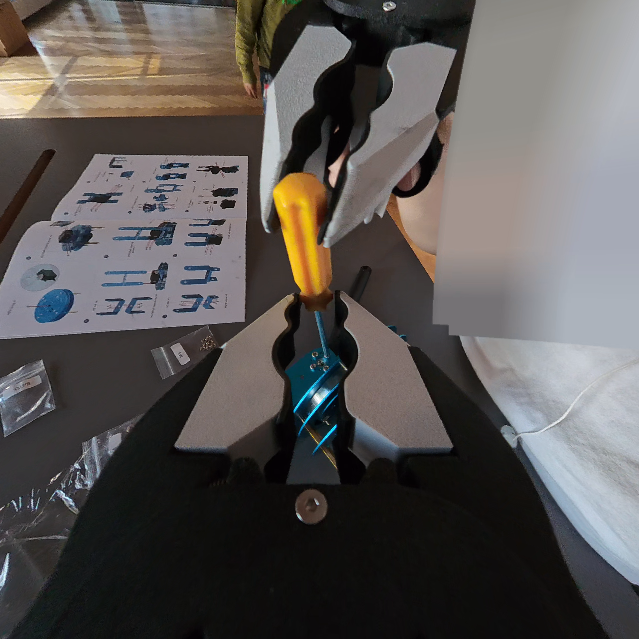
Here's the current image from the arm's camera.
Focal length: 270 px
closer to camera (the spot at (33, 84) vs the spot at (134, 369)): The spot at (134, 369).
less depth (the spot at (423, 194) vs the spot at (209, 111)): The spot at (423, 194).
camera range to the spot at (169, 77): 388.8 centimetres.
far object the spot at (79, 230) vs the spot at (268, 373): The spot at (79, 230).
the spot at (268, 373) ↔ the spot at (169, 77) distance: 562.3 centimetres.
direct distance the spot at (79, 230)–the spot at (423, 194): 45.2 centimetres.
